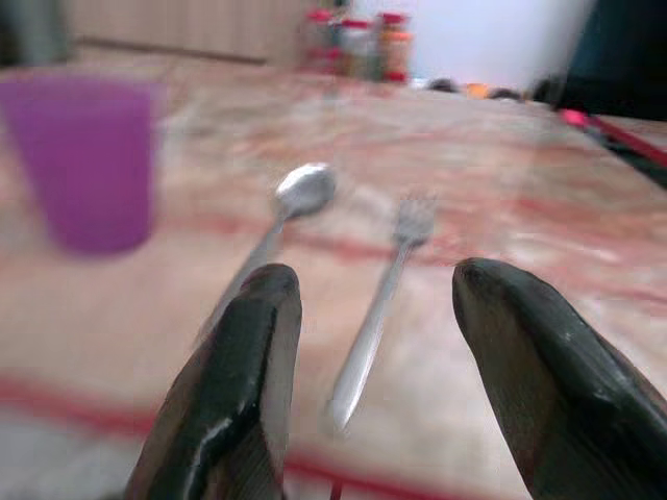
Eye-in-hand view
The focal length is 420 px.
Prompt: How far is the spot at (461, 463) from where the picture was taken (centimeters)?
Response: 14 centimeters

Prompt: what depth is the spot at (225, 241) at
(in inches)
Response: 9 inches

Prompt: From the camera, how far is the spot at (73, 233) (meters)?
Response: 0.20 meters

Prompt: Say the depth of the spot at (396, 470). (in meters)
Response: 0.13 meters

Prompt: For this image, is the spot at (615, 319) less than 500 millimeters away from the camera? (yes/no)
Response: Yes

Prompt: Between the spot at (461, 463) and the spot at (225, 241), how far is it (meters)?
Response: 0.16 meters

